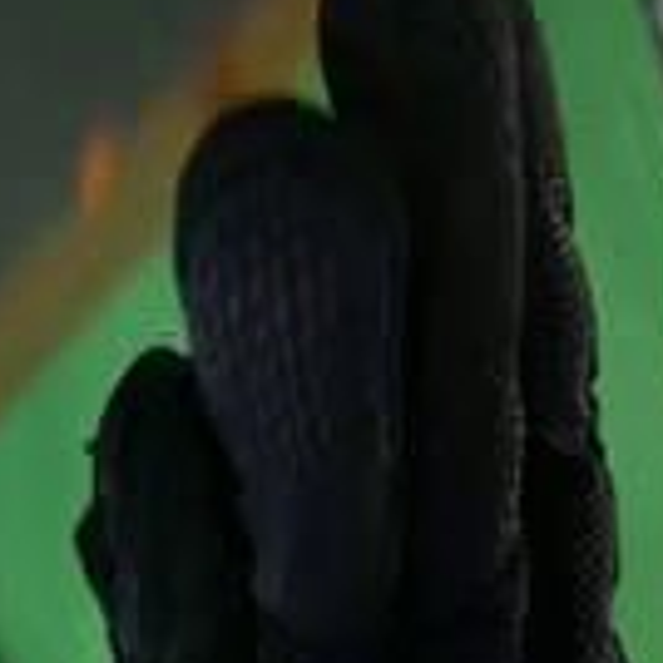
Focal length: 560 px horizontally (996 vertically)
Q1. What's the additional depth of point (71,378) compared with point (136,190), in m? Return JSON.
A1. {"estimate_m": 0.93}

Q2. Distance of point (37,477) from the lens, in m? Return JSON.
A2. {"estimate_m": 1.29}

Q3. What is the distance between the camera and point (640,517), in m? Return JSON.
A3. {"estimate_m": 1.21}

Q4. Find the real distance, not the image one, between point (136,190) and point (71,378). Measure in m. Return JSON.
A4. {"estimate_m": 1.04}

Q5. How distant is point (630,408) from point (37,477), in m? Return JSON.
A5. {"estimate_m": 1.34}

